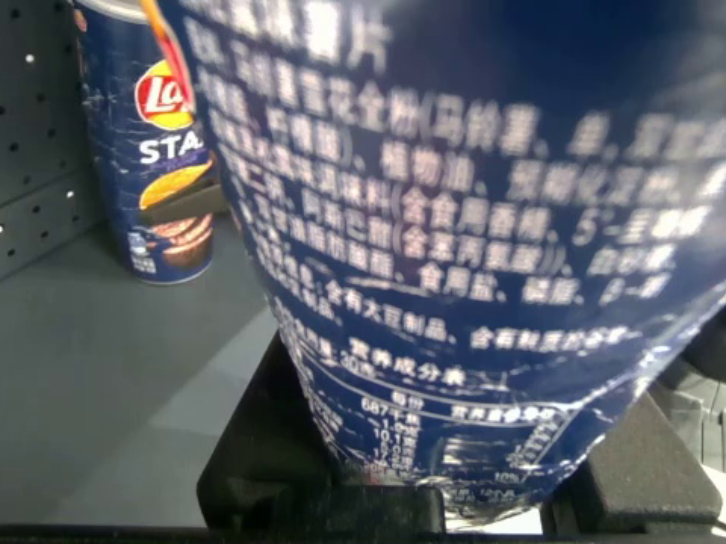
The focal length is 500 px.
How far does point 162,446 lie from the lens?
286 mm

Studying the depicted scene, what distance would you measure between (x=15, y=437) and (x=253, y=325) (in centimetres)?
14.6

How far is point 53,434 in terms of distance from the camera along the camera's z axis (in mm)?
276

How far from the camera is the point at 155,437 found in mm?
288

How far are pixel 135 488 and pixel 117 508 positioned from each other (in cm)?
1.2

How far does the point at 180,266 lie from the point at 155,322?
0.043 m

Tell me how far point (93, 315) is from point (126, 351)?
0.035 m

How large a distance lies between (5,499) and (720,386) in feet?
1.634

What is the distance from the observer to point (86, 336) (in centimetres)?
32.0

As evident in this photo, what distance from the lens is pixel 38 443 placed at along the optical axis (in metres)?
0.270

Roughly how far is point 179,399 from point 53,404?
65 mm

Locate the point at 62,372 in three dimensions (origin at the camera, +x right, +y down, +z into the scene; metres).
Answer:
(-0.175, 0.059, 0.300)

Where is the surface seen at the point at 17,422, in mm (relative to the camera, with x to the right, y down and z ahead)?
(-184, 81, 275)

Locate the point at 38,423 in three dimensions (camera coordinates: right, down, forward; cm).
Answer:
(-17.5, 8.2, 27.7)

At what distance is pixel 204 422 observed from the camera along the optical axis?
0.302 m

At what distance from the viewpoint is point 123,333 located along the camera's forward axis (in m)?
0.328

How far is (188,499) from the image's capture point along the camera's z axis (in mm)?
270

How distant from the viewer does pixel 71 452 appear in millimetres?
272
